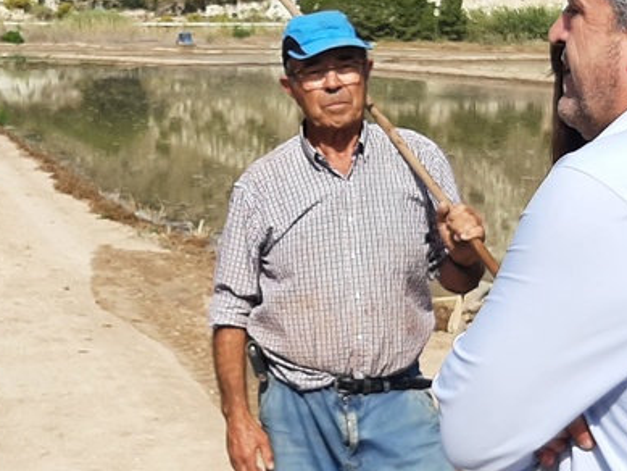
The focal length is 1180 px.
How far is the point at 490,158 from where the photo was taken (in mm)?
19428

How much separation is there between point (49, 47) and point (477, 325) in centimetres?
4813

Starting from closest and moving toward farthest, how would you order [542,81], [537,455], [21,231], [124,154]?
[537,455]
[21,231]
[124,154]
[542,81]

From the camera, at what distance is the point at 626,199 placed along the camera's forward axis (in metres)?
1.82

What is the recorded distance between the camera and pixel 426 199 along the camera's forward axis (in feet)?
11.9

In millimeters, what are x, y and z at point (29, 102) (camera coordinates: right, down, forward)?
(-7007, -3279, 28738)

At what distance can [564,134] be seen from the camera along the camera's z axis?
2.70 meters

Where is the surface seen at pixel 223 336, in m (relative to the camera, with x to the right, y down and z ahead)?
(-0.27, 0.30, 3.54)

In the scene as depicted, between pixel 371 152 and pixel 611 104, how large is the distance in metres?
1.56

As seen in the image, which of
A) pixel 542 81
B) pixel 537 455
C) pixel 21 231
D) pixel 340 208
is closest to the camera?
pixel 537 455

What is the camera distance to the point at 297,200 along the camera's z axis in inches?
138

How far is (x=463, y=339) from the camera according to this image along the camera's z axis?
6.80 ft

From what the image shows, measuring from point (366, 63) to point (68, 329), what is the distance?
5.63 meters

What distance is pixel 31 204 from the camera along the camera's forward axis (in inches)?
564

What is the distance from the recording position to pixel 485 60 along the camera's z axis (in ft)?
135

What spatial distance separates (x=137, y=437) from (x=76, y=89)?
26.8 metres

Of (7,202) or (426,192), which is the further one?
(7,202)

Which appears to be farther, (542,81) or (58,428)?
(542,81)

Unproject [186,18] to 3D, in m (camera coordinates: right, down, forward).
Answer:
(-6.74, -11.48, 61.68)

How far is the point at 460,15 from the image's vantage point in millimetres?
49925

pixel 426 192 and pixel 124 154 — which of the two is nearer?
pixel 426 192

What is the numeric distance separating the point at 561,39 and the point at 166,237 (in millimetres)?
10726

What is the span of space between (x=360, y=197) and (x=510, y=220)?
437 inches
